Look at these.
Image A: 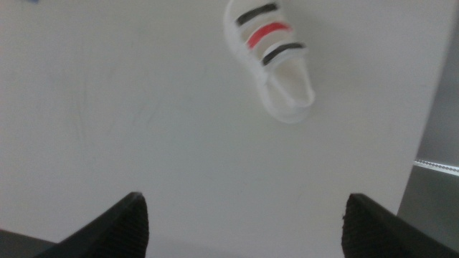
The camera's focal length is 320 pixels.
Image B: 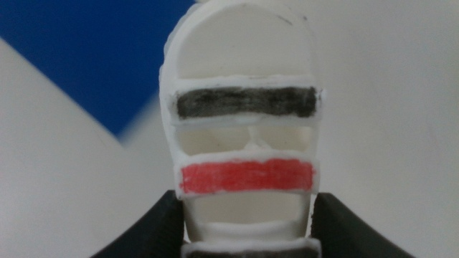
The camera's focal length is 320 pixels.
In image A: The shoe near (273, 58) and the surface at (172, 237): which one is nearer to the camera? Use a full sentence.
Of the shoe near (273, 58) and the surface at (172, 237), nearest the camera position is the shoe near (273, 58).
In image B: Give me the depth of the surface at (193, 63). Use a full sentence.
The distance between the lens and the surface at (193, 63) is 9.6 cm.
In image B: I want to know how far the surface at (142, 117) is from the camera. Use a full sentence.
The surface at (142, 117) is at a depth of 21.6 cm.
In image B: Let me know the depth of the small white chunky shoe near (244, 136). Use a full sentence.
The small white chunky shoe near (244, 136) sits 9.3 cm from the camera.
